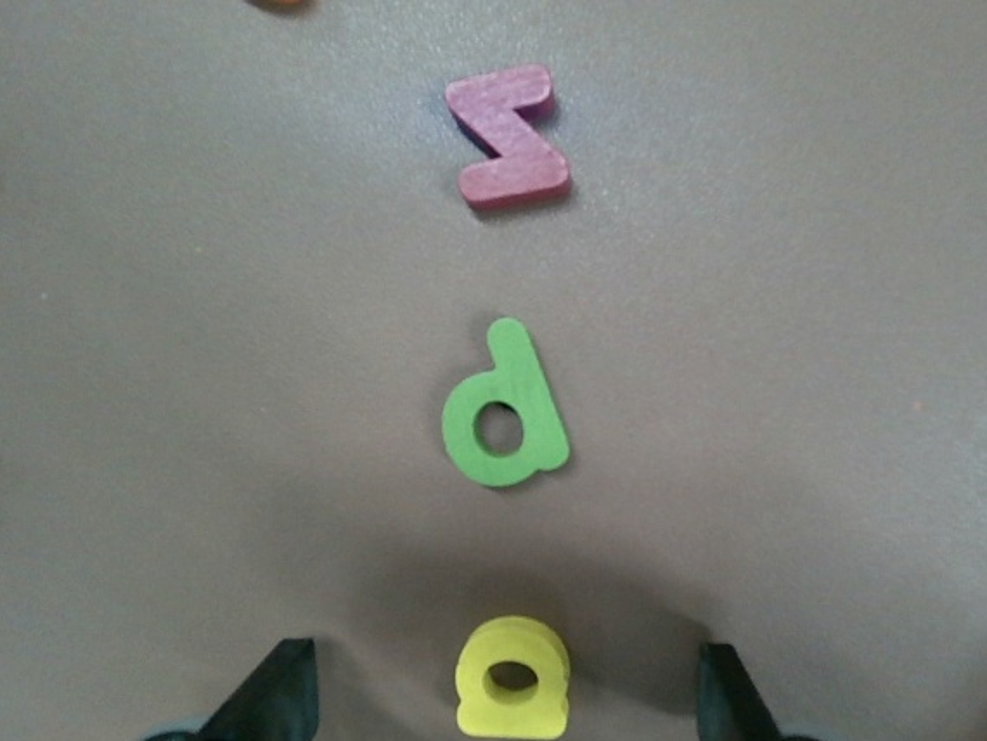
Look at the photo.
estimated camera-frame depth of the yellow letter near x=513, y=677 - 15.1 centimeters
